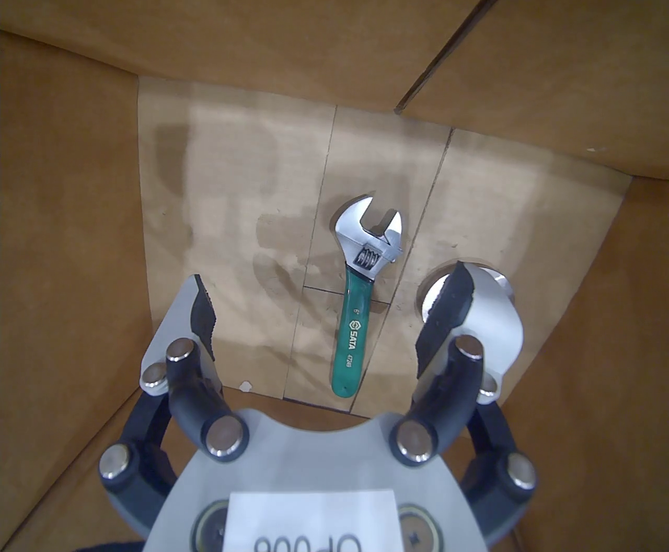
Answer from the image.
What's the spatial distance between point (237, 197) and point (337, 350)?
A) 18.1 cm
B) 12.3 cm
B
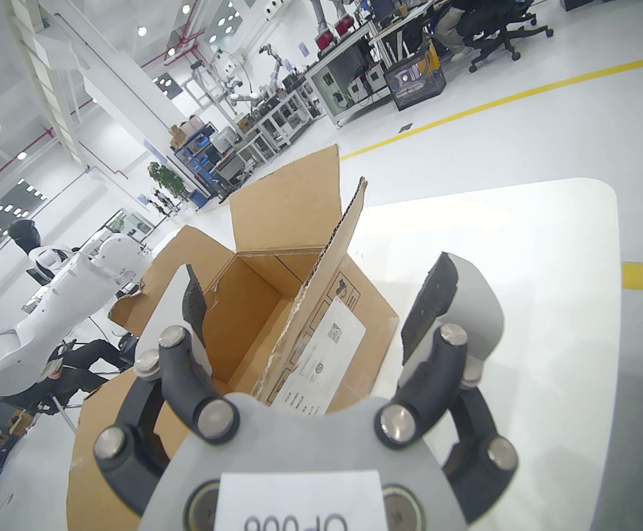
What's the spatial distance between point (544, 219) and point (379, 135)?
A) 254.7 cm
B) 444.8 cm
A
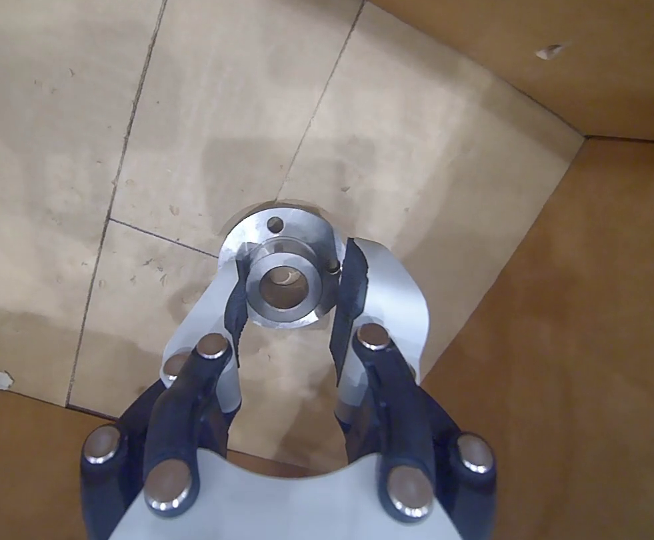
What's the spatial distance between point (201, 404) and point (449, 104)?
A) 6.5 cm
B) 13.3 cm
B
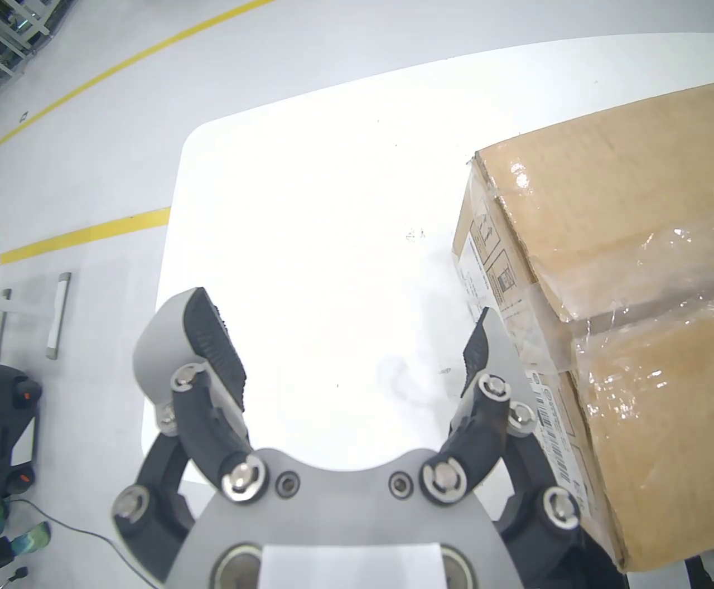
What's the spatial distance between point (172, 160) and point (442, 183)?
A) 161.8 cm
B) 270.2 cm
A
